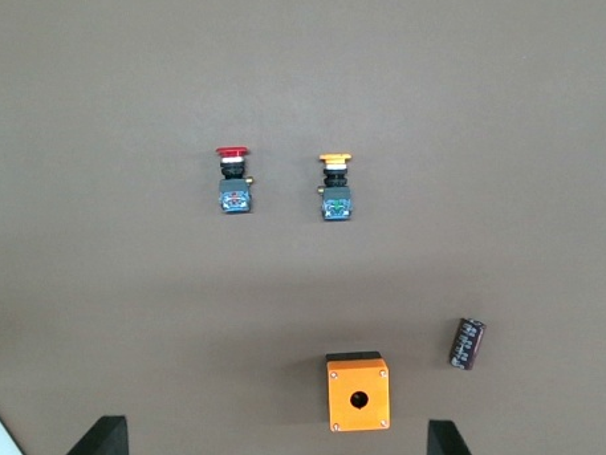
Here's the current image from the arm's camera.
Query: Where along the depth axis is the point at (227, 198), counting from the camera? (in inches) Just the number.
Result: 24.5
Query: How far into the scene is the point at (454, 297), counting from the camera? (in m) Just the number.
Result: 0.664
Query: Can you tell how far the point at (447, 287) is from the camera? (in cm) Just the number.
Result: 66.3
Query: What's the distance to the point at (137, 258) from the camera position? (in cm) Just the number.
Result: 65.8
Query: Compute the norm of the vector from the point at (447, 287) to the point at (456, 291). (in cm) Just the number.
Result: 1.4
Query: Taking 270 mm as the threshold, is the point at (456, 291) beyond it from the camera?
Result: Yep
